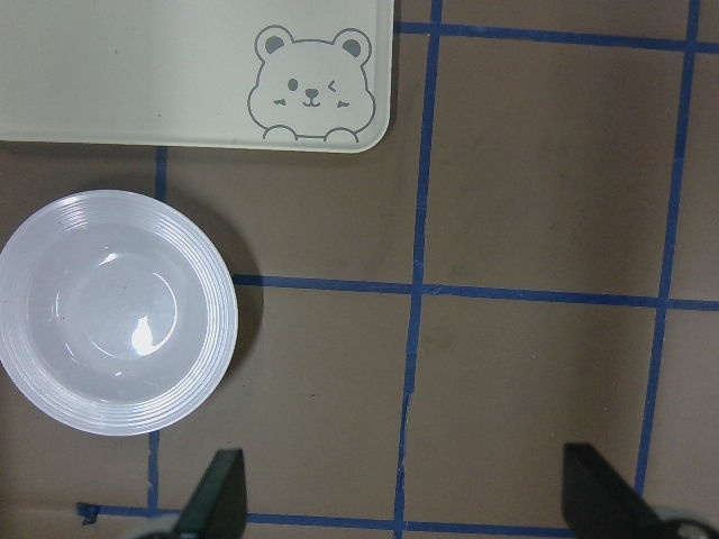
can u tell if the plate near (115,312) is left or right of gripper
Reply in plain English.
Going by the photo, left.
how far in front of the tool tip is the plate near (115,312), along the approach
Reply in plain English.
I'd say 13.0 inches.
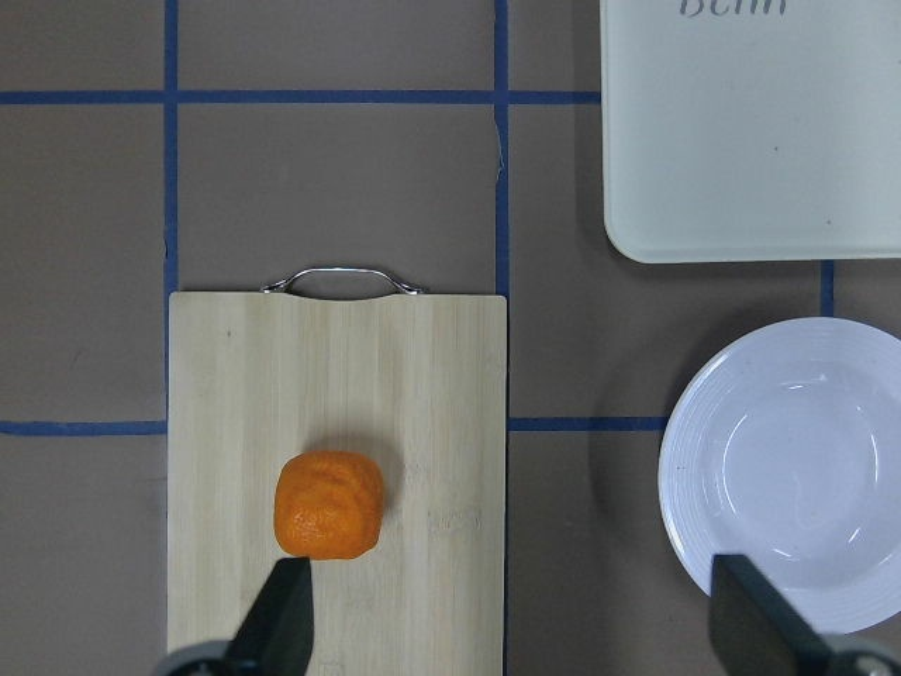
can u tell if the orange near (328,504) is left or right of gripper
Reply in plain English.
Going by the photo, left.
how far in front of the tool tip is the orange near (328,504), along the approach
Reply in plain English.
I'd say 9.3 inches.
